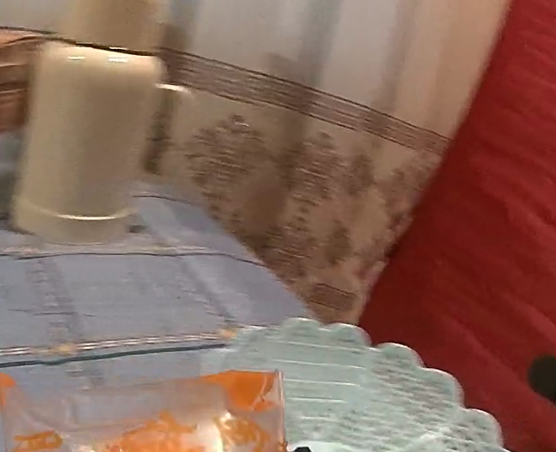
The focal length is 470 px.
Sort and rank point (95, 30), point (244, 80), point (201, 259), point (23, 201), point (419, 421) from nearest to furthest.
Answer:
point (419, 421), point (95, 30), point (23, 201), point (201, 259), point (244, 80)

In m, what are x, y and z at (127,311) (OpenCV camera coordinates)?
(-0.111, 0.062, 0.332)

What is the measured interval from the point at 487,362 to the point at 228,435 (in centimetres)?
101.2

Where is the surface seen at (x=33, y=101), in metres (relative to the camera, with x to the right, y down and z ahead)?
(-0.203, -0.120, 0.365)

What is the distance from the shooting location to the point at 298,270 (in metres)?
0.923

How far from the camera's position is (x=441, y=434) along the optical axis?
0.293 metres

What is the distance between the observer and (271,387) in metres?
0.112

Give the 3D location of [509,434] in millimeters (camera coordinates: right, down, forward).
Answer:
(530, 403, 866)

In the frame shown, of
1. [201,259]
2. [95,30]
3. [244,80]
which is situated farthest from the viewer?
[244,80]

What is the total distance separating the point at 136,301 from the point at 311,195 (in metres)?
0.560

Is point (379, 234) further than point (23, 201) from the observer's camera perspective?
Yes

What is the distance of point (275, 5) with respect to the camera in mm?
631

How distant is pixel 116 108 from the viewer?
1.251 ft

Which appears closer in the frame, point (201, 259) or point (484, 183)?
point (201, 259)

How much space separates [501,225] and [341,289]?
1.371 ft

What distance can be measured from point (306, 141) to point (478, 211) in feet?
1.630

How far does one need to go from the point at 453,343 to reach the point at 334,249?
14.17 inches

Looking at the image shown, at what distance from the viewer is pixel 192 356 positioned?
31.5cm

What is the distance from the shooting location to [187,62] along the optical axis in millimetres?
659

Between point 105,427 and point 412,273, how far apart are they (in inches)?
44.34

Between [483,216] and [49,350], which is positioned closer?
[49,350]

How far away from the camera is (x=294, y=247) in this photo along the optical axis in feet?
2.942

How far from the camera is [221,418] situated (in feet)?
0.322
